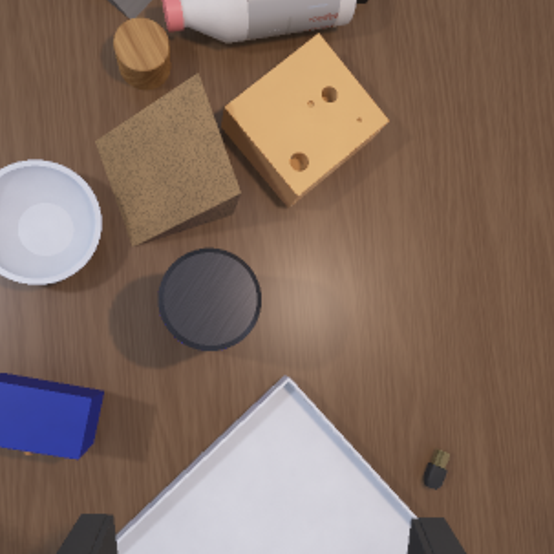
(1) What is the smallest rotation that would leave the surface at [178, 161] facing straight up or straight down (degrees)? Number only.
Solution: 36
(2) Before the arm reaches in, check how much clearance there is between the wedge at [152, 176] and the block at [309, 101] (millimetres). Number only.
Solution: 17
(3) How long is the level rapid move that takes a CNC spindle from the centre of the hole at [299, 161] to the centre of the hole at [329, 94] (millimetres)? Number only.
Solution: 67
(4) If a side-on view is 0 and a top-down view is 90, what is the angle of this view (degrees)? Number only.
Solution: 78
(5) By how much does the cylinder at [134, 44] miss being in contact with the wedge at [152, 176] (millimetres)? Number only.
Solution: 31
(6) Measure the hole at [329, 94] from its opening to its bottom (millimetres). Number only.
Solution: 19
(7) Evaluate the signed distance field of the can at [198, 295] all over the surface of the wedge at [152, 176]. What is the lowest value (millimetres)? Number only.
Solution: 37
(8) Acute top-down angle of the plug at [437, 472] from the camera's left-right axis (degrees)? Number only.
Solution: 68
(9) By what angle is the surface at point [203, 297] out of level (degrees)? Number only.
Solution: 0
